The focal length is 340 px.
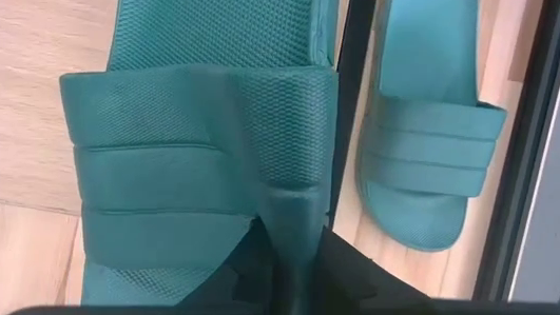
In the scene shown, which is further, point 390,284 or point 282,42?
point 282,42

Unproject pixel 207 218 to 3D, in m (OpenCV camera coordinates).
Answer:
(-0.025, 0.021, 0.114)

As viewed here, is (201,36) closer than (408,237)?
Yes

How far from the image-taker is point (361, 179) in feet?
1.05

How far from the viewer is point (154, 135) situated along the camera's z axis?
110mm

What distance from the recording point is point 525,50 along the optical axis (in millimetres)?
358

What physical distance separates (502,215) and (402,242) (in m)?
0.11

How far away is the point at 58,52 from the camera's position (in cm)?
29.6

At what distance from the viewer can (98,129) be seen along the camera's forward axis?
0.11 metres

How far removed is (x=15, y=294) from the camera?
286 millimetres

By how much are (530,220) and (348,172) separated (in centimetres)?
19.1

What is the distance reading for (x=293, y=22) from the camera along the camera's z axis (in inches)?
3.97

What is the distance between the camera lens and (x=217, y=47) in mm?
105

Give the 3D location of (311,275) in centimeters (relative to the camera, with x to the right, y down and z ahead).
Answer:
(0.8, 3.0, 8.6)

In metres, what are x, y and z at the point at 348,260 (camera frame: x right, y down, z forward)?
(0.015, 0.023, 0.076)

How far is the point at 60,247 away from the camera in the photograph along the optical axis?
29.1cm

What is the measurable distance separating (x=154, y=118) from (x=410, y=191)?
0.26 m

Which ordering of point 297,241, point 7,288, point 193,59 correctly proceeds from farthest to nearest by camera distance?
point 7,288, point 193,59, point 297,241

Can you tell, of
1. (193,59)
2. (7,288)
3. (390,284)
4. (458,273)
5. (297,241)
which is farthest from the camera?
(458,273)

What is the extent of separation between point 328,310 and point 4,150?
335 millimetres

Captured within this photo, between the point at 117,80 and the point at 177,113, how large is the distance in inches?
0.89

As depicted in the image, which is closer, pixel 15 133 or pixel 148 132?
pixel 148 132

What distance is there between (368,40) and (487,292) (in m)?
0.27
